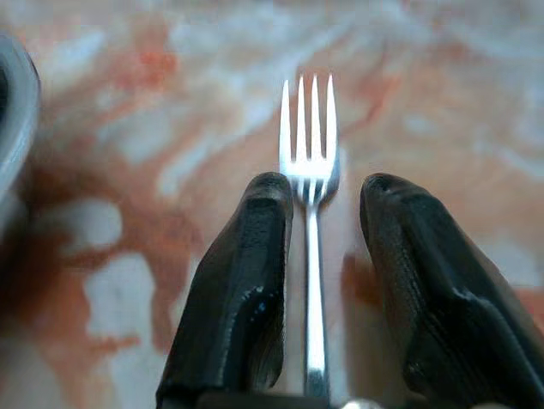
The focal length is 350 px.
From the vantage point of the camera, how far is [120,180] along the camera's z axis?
134mm

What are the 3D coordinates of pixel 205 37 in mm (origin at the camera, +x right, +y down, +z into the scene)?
(-40, -101, 210)

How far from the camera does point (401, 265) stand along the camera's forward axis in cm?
6.8

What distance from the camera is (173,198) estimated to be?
0.128 metres

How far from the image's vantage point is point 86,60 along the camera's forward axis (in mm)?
200

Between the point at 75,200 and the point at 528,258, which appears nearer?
the point at 528,258

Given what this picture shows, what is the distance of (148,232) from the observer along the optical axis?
0.384ft

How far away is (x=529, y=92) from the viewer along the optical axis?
0.532 feet

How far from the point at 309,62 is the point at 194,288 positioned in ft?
0.511

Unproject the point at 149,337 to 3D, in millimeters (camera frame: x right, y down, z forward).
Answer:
(-34, 37, 97)

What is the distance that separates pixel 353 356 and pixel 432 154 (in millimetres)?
86

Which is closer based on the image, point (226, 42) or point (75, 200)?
point (75, 200)

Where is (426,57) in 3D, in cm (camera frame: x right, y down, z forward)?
(8.3, -7.9, 18.6)

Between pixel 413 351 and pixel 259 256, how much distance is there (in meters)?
0.034

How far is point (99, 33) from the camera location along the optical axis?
219mm

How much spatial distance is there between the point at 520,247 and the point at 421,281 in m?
0.072

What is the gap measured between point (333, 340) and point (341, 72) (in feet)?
0.447

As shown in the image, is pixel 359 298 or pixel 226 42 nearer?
pixel 359 298

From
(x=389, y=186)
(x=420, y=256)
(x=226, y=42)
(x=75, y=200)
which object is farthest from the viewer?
(x=226, y=42)

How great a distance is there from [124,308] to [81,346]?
0.014 meters

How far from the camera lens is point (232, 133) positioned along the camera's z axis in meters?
0.147

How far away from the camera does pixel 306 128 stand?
14.7 centimetres

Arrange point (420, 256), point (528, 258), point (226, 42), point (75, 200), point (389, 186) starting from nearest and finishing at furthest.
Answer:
point (420, 256)
point (389, 186)
point (528, 258)
point (75, 200)
point (226, 42)
